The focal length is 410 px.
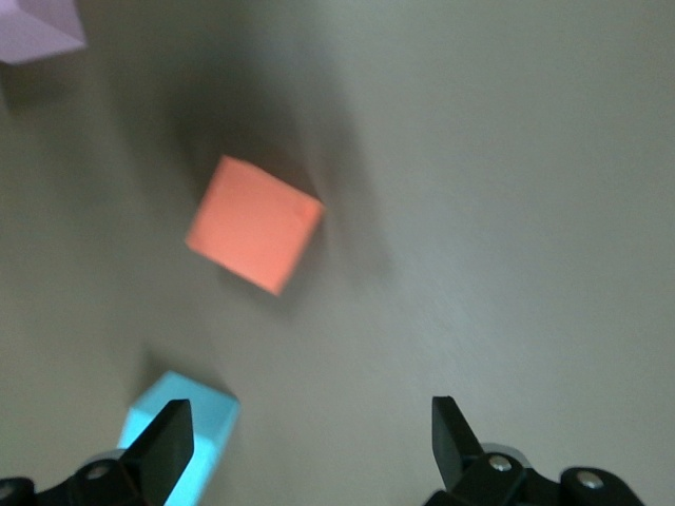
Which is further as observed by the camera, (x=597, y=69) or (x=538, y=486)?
(x=597, y=69)

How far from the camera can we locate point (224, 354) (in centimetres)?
31.9

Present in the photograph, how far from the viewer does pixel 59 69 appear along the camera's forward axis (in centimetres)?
29.0

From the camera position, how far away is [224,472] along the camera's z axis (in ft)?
1.09

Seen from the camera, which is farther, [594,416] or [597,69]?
[594,416]

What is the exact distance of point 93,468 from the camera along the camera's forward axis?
10.3cm

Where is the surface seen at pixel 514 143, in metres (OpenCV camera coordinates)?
(0.124, -0.079, 0.288)

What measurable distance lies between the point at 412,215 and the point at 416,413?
15.5 cm

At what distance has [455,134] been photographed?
11.38 inches

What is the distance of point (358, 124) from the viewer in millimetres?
290

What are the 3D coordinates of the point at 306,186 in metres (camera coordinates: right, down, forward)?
(-0.024, -0.050, 0.298)

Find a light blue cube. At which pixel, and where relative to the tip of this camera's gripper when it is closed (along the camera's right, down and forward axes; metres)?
[213,419], offset (-0.080, 0.059, 0.129)

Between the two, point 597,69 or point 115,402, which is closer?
point 597,69

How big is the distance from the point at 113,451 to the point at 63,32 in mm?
294

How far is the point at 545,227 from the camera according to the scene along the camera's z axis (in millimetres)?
296

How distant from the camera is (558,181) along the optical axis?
0.954 ft

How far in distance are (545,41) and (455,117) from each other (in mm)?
79

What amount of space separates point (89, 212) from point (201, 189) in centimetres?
9.0
